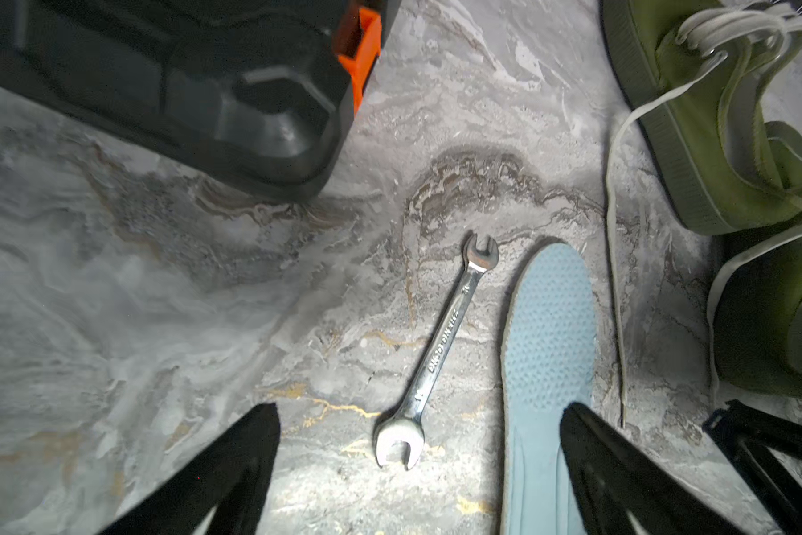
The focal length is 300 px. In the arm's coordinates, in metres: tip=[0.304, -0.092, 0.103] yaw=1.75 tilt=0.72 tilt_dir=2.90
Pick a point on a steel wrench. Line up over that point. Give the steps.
Steel wrench: pixel (444, 343)
Spot straight below the gripper: (369, 370)
Error right in the image ≈ 0.047 m
Error up in the image ≈ 0.014 m
Image right, in the arm's axes = (cos(yaw), sin(yaw)) = (cos(1.75), sin(1.75)) = (-0.178, 0.984)
Image up, in the arm's axes = (-sin(yaw), cos(yaw)) = (-0.984, -0.178)
Move = error right × image right + error up × image up = 0.047 × (-0.178, 0.984) + 0.014 × (-0.984, -0.178) = (-0.022, 0.044) m
New position = tip + move = (0.304, -0.092) + (-0.022, 0.044) = (0.282, -0.048) m
Distance to move = √((-0.022)² + 0.044²) = 0.049 m
Lined up before the move (within 0.02 m)? 0.049 ≥ 0.02, so no
